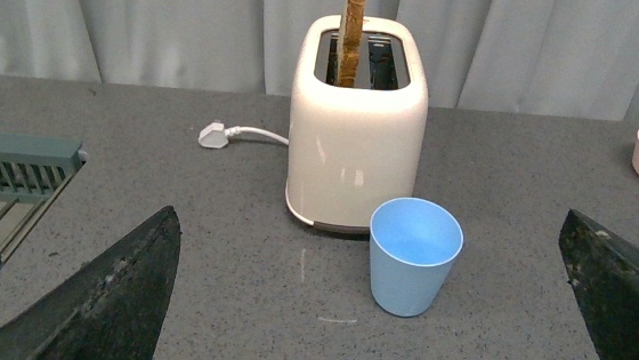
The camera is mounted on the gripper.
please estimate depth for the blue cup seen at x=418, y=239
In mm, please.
Its depth is about 427 mm.
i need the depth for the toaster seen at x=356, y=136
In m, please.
It's about 0.406 m away.
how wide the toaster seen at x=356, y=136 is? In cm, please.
Best guess: 12.3 cm.
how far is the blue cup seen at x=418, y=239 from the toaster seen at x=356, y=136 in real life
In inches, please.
The distance is about 4.5 in.
